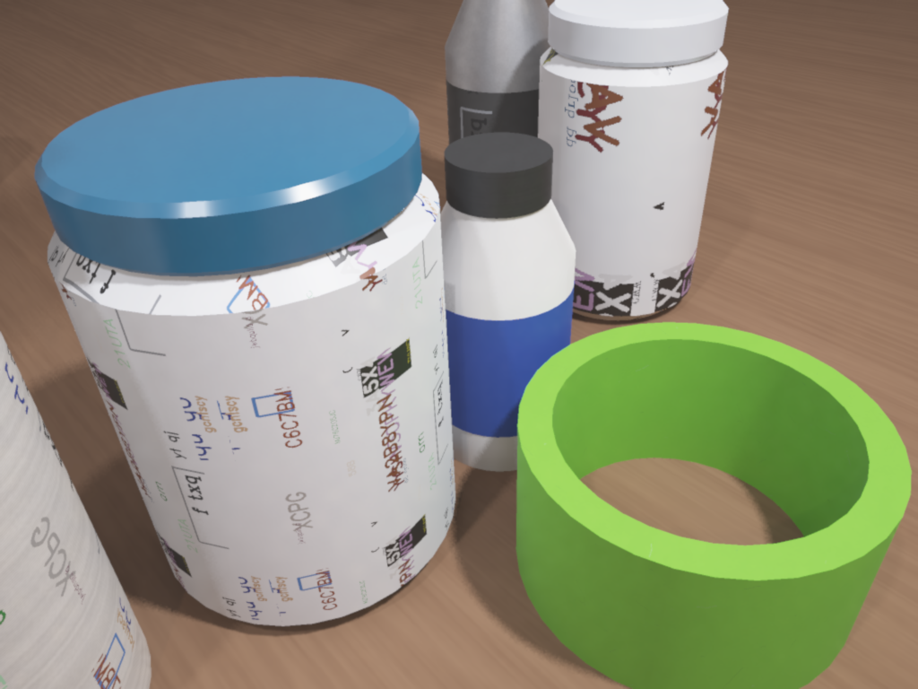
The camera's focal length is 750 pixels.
Q: Need depth of the jar near 631,143 from the camera. (in centimeters)
A: Approx. 26.3 cm
Q: depth check: the point at 522,394 beyond the point at 534,175?
A: Yes
Q: Answer this for the image: the bottle near 500,287 closer to the camera than the point at 846,259?
A: Yes
Q: ok so the point at 627,112 and the point at 195,126, which one is further away from the camera in this shot
A: The point at 627,112
Q: how far apart the point at 534,175 and the point at 846,259
(in centimeters)
A: Approx. 22.2 cm
Q: ok so the point at 477,11 and the point at 854,462, which one is further away from the camera in this shot
A: The point at 477,11
Q: Kindly provide the distance between the jar near 631,143 and the bottle near 500,287. (in centimeters)
A: Approx. 9.5 cm
